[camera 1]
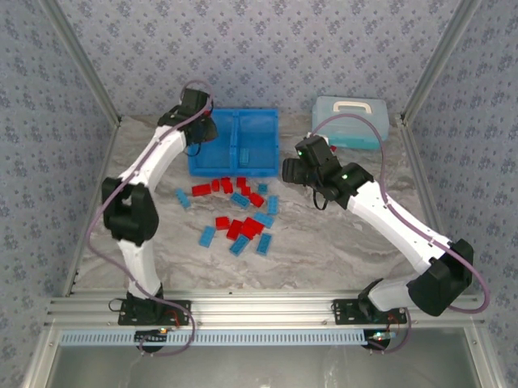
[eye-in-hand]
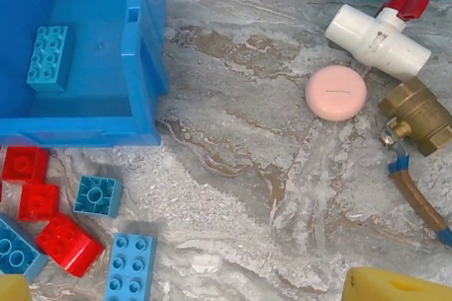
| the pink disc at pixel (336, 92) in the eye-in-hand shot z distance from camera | 12.6 in |
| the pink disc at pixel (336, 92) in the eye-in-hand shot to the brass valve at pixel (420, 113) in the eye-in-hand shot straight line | 2.5 in |
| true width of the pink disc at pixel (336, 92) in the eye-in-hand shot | 1.9 in |
